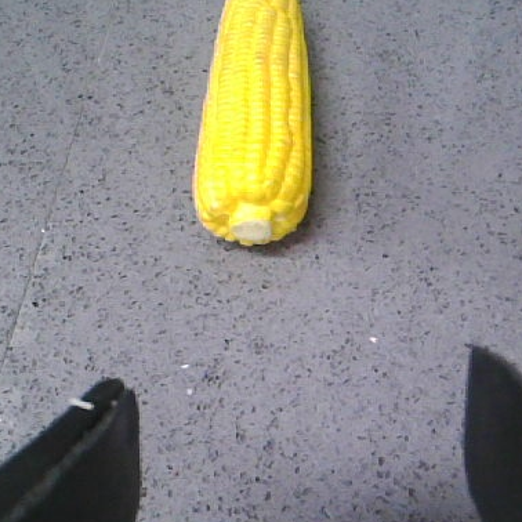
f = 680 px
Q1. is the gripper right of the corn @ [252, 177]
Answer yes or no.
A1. yes

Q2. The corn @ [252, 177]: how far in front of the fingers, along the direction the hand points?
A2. 0.165 m

